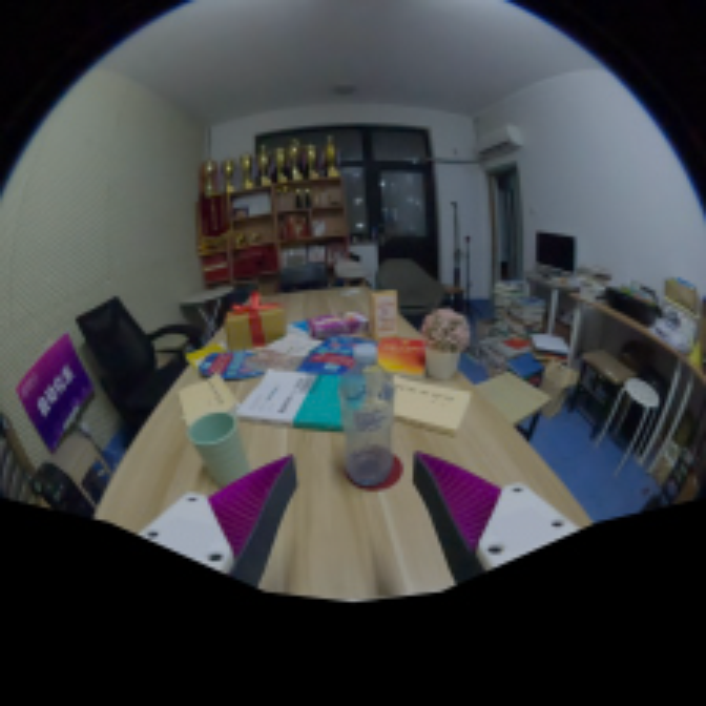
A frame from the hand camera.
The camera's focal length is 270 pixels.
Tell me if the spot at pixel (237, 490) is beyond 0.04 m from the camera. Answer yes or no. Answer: Yes.
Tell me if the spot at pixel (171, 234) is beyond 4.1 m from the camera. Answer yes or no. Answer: No.
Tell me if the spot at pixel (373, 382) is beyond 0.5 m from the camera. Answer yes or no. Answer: No.
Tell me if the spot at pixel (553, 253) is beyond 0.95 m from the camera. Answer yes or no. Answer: Yes.
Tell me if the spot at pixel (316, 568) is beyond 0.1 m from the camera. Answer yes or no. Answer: Yes.
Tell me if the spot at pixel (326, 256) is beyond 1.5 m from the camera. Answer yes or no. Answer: Yes.
